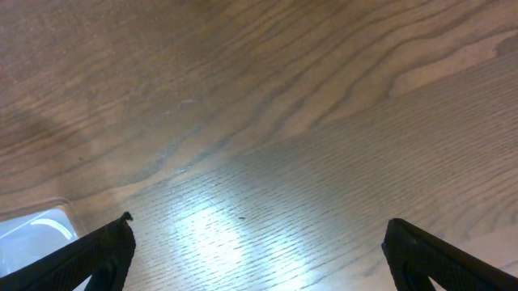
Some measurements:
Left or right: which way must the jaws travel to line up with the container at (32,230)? From what I can see, left.
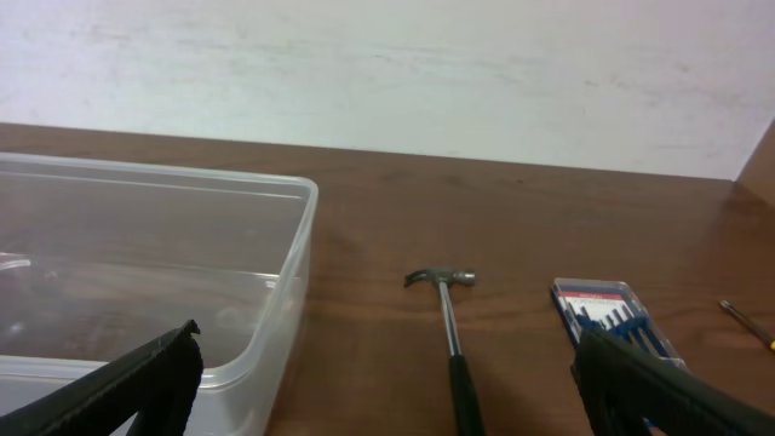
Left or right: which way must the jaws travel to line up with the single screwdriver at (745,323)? From what I can see, right.
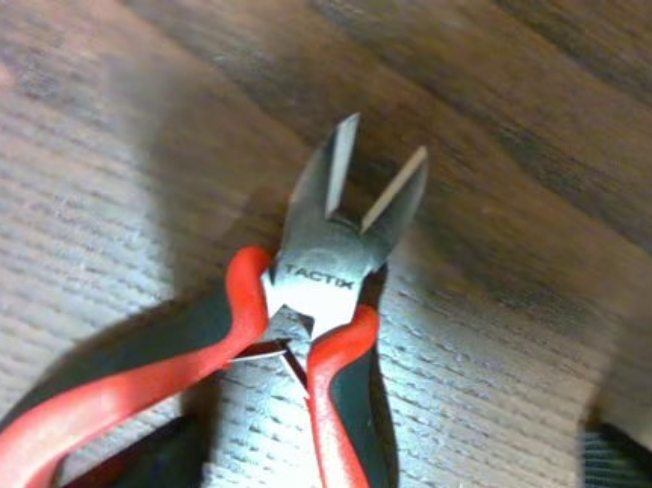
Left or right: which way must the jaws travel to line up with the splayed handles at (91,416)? From what I can see, left.
